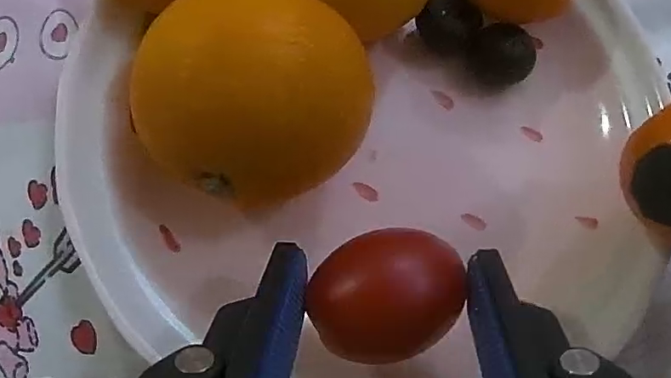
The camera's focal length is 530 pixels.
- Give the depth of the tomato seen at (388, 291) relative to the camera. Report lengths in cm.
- Approx. 10.9 cm
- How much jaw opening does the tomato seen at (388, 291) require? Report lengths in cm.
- Approx. 3.7 cm
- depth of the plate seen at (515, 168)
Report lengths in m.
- Approx. 0.177 m
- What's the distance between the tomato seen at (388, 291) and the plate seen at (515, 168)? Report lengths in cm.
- Approx. 8.4 cm
